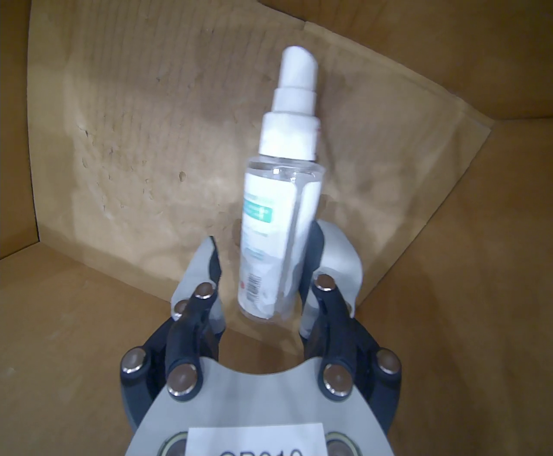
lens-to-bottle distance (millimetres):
86
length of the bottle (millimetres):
130
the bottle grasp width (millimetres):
34
